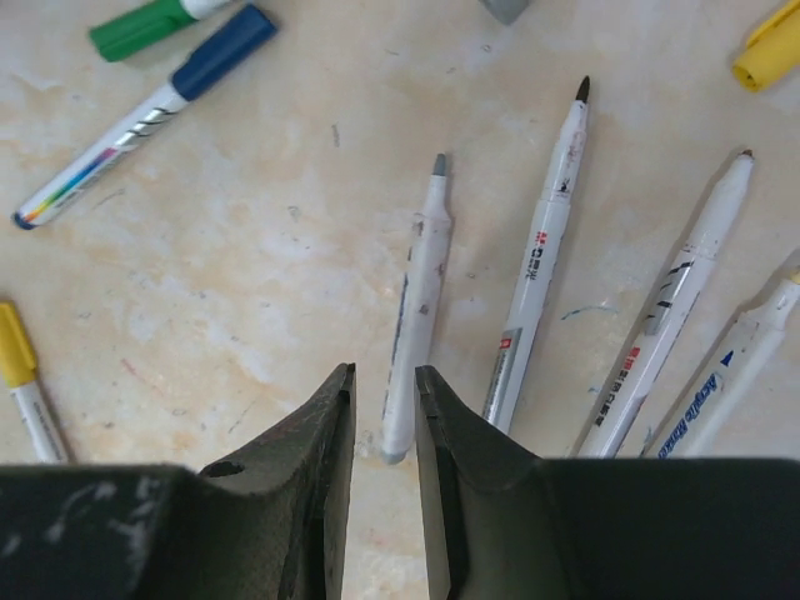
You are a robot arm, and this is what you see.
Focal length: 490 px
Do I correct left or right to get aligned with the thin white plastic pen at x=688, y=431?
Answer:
right
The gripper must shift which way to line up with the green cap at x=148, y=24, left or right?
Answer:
left
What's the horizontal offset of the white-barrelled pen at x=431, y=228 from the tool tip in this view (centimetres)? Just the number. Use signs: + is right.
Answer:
+1.4
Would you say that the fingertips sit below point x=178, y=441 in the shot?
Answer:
no
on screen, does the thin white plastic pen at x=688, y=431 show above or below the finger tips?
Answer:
below
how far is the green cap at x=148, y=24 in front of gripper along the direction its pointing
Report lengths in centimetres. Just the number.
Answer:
10.0
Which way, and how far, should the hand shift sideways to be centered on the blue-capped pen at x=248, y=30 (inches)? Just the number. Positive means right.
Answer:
-1.8
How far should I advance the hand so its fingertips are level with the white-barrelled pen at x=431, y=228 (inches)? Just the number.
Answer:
1.7
